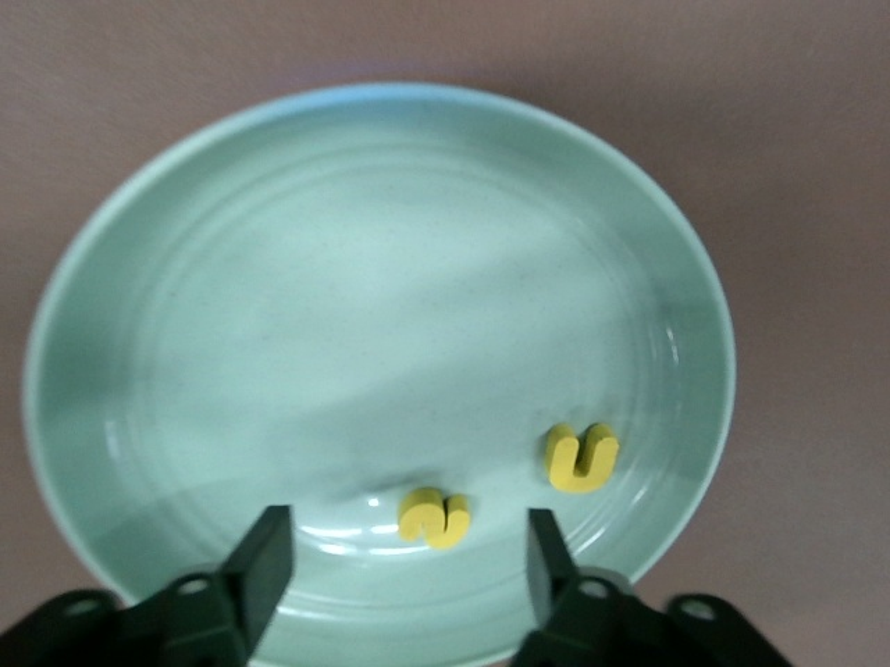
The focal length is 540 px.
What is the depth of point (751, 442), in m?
0.204
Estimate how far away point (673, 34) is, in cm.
14.2
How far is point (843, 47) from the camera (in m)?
0.148
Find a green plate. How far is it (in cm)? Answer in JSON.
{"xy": [348, 278], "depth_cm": 15.6}
